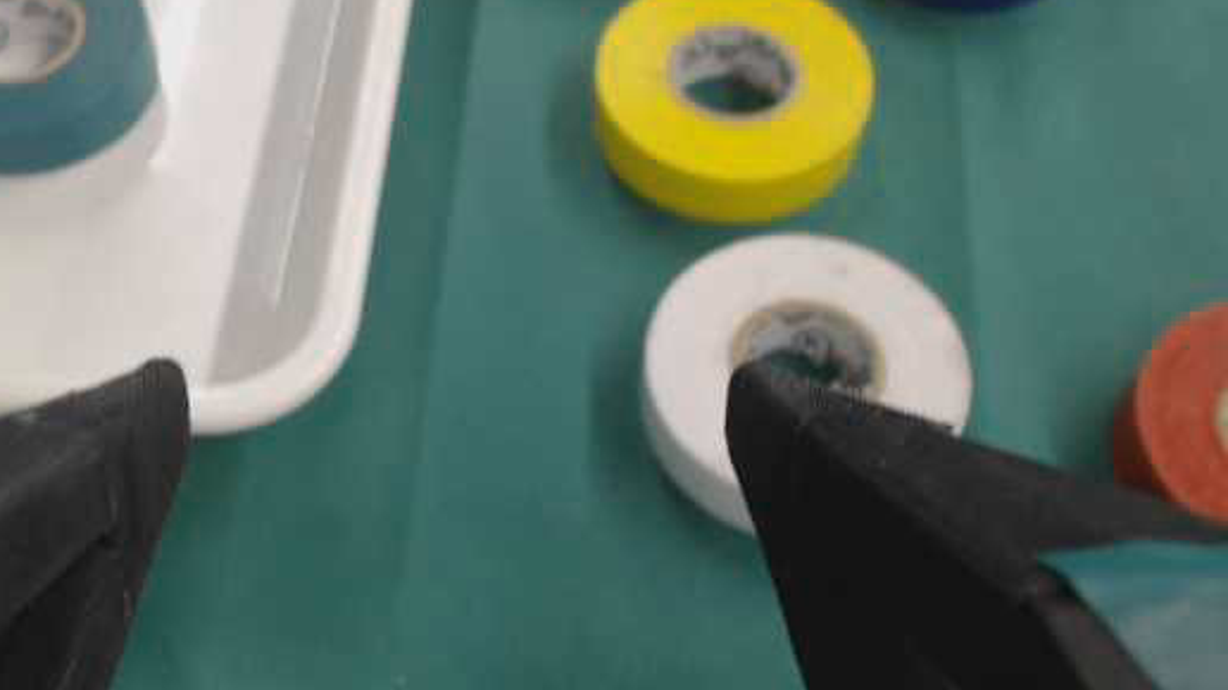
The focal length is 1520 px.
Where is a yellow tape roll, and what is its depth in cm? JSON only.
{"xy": [734, 82], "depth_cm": 43.5}
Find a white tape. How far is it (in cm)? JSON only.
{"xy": [860, 324], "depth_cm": 36.8}
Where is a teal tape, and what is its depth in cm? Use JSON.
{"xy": [24, 70], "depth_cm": 42.4}
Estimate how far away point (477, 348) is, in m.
0.390
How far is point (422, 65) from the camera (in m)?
0.444
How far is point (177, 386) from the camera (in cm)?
16.1
